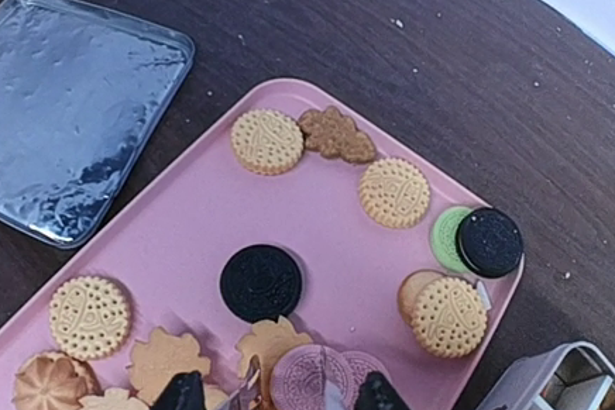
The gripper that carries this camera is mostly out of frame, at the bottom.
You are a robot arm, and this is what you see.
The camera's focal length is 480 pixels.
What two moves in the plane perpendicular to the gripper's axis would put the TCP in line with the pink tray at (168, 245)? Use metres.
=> 0.062 m to the left, then 0.081 m down
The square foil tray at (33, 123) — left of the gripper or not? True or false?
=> true
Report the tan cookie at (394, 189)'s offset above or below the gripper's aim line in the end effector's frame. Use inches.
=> 2.5 in down
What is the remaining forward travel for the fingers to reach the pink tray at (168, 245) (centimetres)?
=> about 16.2 cm
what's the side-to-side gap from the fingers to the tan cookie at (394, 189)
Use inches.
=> 3.0 in to the right
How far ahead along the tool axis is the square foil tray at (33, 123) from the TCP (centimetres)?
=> about 22.5 cm
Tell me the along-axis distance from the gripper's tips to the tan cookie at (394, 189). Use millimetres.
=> about 197 mm
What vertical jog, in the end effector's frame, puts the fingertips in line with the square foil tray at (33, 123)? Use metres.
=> 0.028 m down
